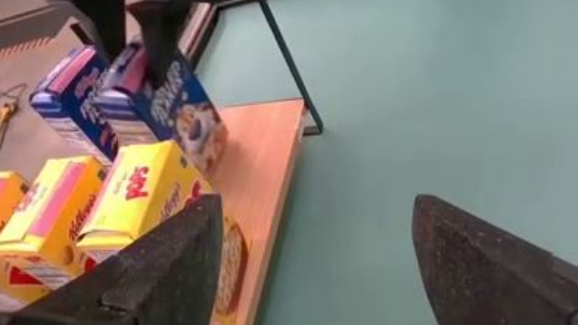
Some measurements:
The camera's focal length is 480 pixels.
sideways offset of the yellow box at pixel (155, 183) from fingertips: left by 7.8 cm
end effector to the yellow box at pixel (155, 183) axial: 14.7 cm
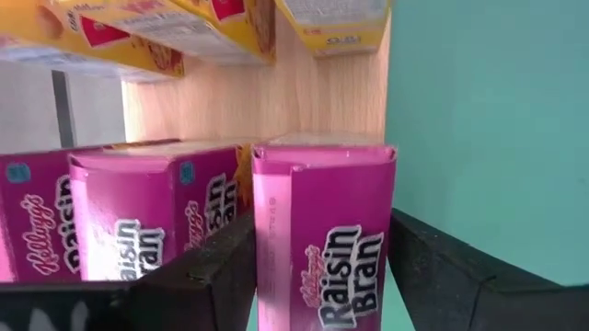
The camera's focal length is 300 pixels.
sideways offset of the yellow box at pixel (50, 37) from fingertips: left by 11.4 cm
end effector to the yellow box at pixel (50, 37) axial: 3.8 cm
